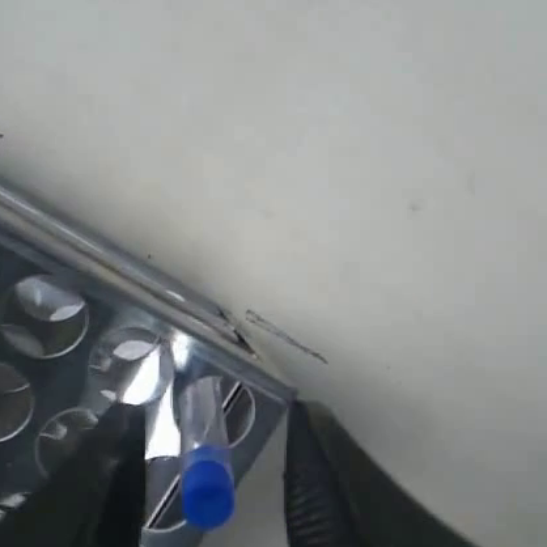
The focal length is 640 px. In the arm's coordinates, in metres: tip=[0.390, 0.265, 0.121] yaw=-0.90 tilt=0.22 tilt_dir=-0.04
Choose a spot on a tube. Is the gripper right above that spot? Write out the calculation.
Tube: at (204, 465)
Where the gripper would land: (186, 354)
Gap right in the picture ≈ 0.001 m
Gap up in the picture ≈ -0.018 m
Picture right, in the arm's axes = (cos(yaw), sin(yaw)) = (cos(-0.90), sin(-0.90)) = (0.622, -0.783)
Picture up, in the arm's axes = (-sin(yaw), cos(yaw)) = (0.783, 0.622)
Move = gap right × picture right + gap up × picture up = 0.001 × (0.622, -0.783) + (-0.018) × (0.783, 0.622) = (-0.013, -0.012) m
New position = tip + move = (0.390, 0.265) + (-0.013, -0.012) = (0.377, 0.253) m
Distance to move = √((-0.013)² + (-0.012)²) = 0.018 m
Lined up (within 0.02 m)? 0.018 < 0.02, so yes
